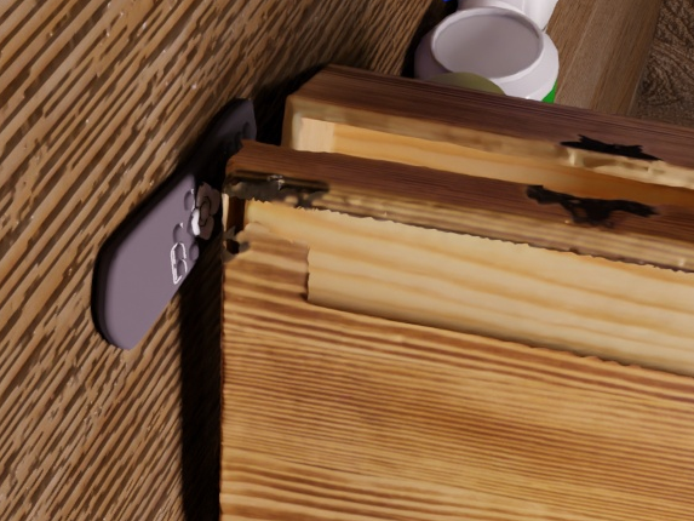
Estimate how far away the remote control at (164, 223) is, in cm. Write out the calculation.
Edges: (252, 103), (97, 331)
True size across the view: about 10.5 cm
Apparent size = sqrt((252 - 97)^2 + (331 - 103)^2) = 276 px
Focal length: about 1110 px
Depth = focal length * true size / apparent size = 1110 * 10.5 / 276 = 42.2 cm
